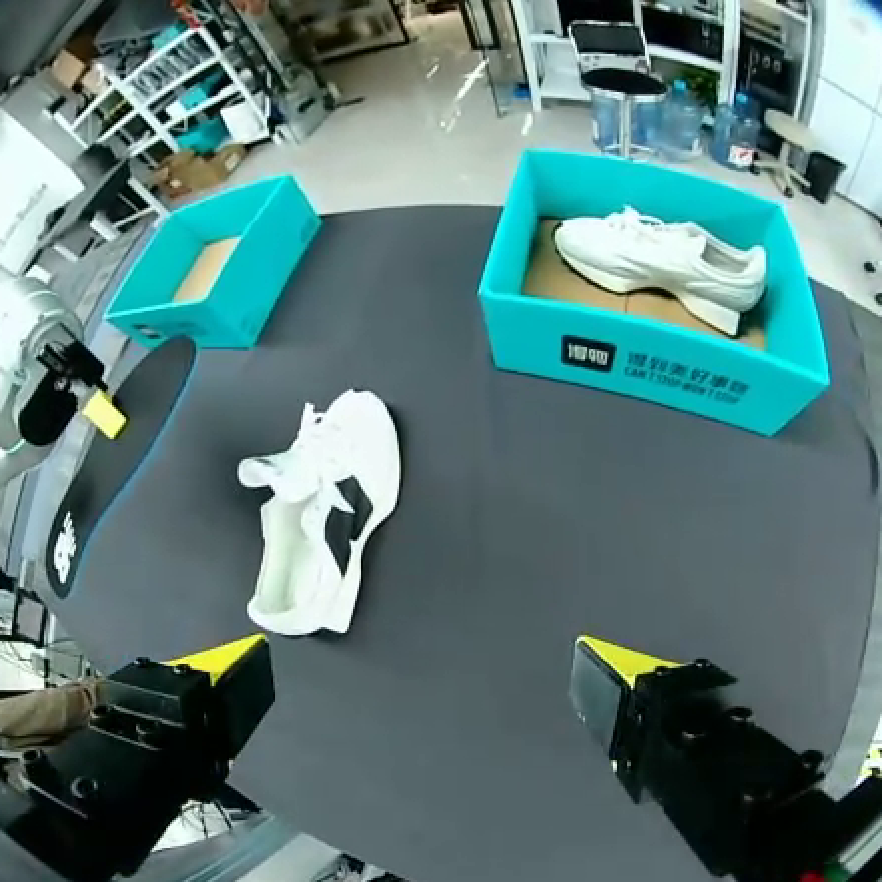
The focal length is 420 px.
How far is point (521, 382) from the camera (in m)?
0.48
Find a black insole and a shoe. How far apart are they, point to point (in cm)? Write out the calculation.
Black insole: pixel (146, 398), depth ≈ 28.9 cm
Shoe: pixel (338, 479), depth ≈ 43.2 cm
Gap across the image ≈ 15.7 cm
Depth gap = 43.2 - 28.9 = 14.3 cm
Distance = √(gap across the image² + depth gap²) = √(15.7² + 14.3²) = 21.2 cm
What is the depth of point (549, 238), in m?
0.52
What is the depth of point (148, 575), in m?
0.58
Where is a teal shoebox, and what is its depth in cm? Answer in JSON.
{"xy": [555, 328], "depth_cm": 37.7}
